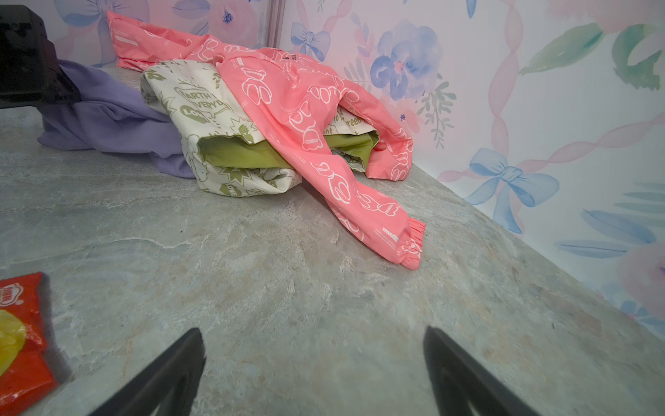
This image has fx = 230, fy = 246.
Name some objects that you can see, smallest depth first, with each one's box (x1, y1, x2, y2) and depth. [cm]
green printed garment: [141, 60, 378, 197]; 25.2 cm
purple cloth: [37, 60, 195, 178]; 28.3 cm
pink printed garment: [107, 11, 425, 270]; 32.8 cm

